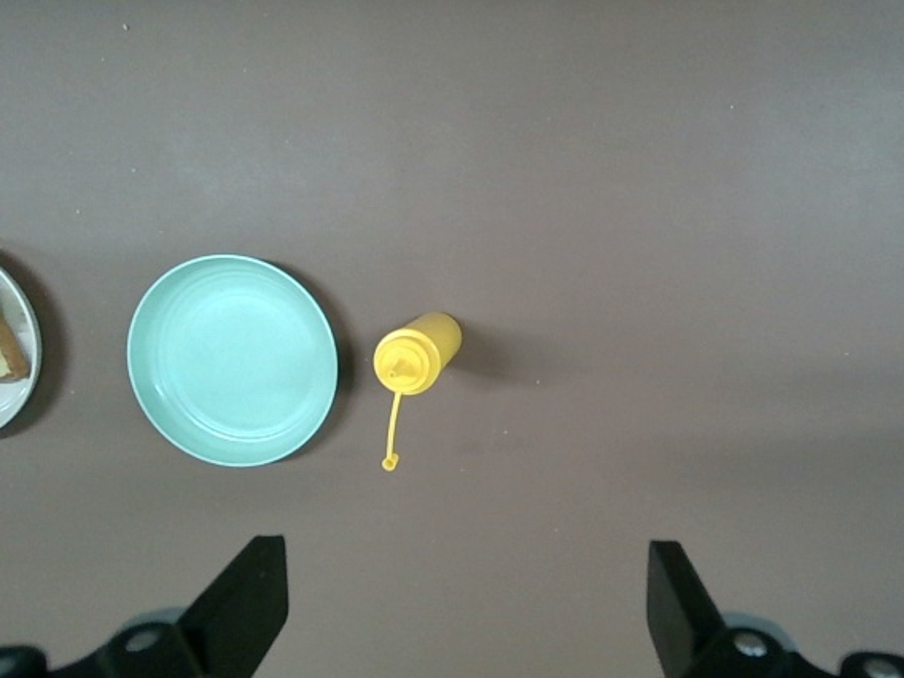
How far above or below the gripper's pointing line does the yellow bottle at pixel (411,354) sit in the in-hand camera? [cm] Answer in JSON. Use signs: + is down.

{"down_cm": -1.2}

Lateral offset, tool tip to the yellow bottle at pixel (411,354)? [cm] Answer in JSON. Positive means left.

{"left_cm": 5.7}

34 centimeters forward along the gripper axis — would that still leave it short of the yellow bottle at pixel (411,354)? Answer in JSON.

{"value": false}

